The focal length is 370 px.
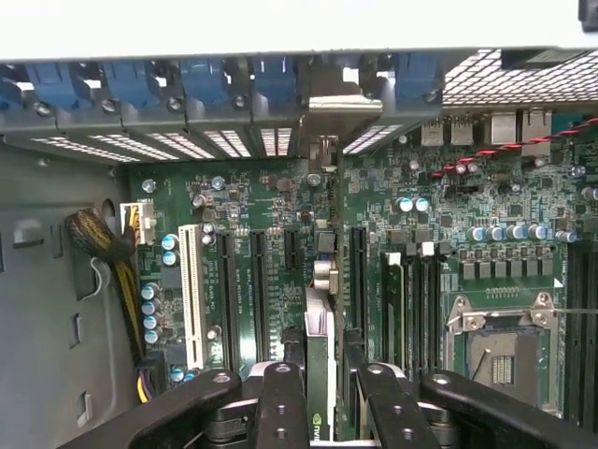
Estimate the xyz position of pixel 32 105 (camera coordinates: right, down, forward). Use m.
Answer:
(-0.081, -0.038, 0.111)

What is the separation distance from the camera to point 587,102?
19.1 cm

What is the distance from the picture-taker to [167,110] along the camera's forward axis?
115mm

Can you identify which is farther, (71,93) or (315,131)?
(315,131)

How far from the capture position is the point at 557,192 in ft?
0.772

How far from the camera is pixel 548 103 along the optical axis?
190 millimetres

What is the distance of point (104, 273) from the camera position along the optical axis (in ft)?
0.608

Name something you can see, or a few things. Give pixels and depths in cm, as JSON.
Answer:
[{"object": "gpu", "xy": [320, 347], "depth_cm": 13.0}, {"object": "CPU socket", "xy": [499, 350], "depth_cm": 23.9}]

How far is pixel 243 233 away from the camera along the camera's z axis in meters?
0.227

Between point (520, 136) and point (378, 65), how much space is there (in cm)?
13.7

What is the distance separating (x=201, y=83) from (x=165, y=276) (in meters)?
0.147

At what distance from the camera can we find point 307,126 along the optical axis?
0.130m

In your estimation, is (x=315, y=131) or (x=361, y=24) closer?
(x=361, y=24)

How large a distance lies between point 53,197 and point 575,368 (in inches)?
12.62

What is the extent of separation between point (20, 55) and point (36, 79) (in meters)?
0.032

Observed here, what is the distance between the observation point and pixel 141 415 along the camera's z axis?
82 millimetres

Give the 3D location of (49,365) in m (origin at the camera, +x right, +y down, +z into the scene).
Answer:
(-0.103, 0.056, 0.150)

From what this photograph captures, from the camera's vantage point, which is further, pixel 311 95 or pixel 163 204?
pixel 163 204
